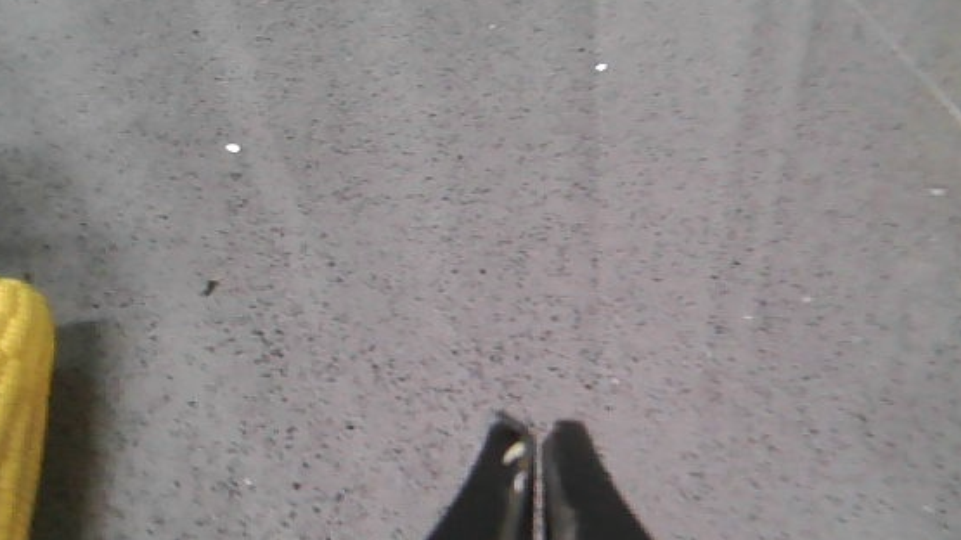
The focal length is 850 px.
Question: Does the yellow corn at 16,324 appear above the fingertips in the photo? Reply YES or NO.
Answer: YES

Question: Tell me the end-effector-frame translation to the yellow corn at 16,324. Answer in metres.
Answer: 0.171 metres to the left; 0.051 metres down; 0.160 metres forward

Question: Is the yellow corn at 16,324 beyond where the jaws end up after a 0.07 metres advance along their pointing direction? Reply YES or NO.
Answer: YES

